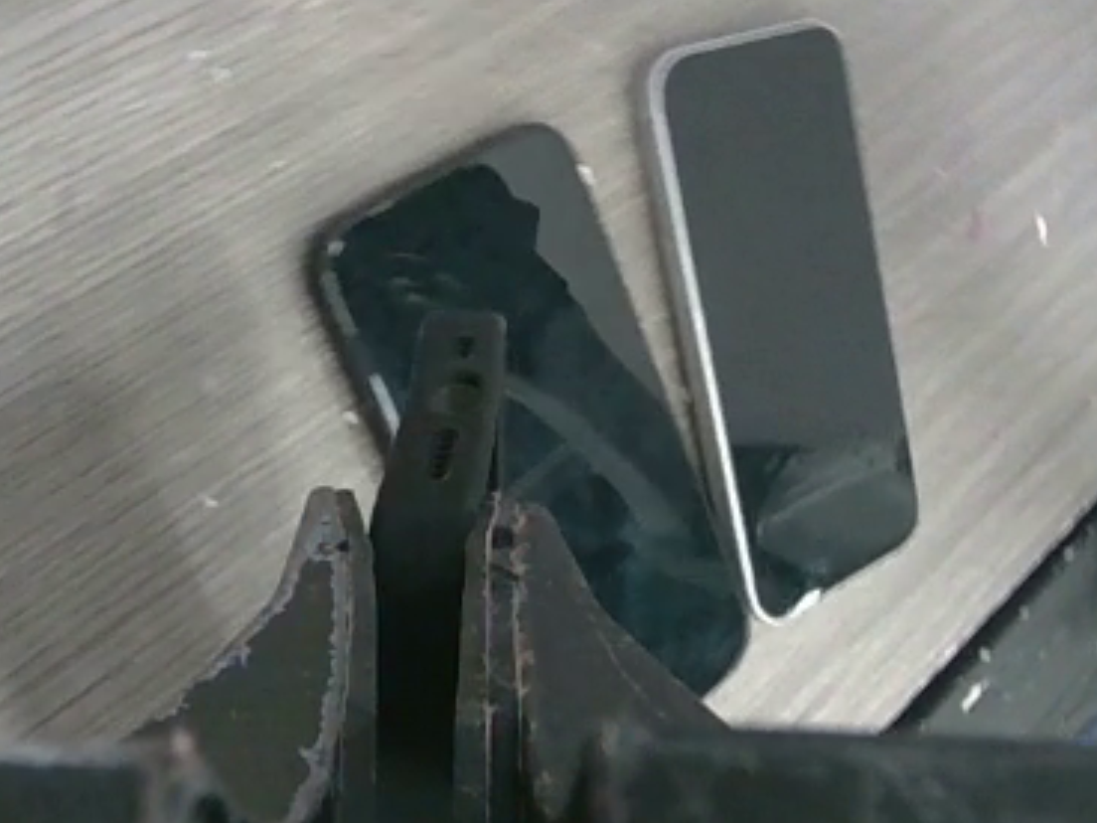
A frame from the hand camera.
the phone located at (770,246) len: 15 cm.
